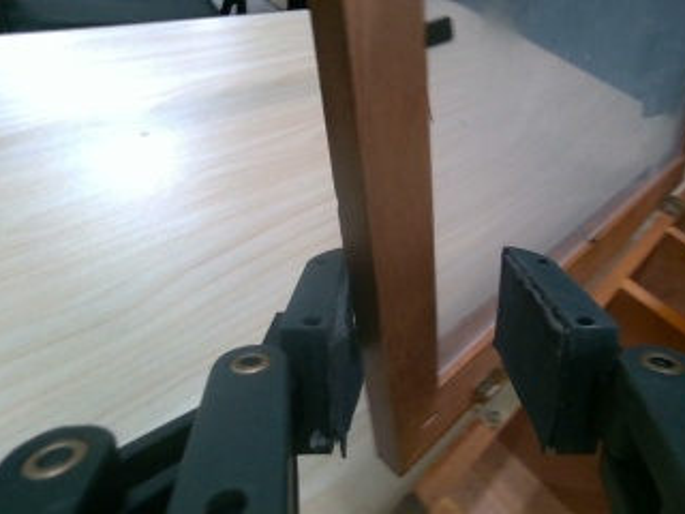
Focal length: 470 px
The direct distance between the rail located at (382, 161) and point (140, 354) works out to 14.8 cm.
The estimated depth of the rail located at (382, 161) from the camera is 6.9 cm.
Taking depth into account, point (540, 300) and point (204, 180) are 21.6 cm apart.
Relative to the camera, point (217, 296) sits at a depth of 20.6 cm.
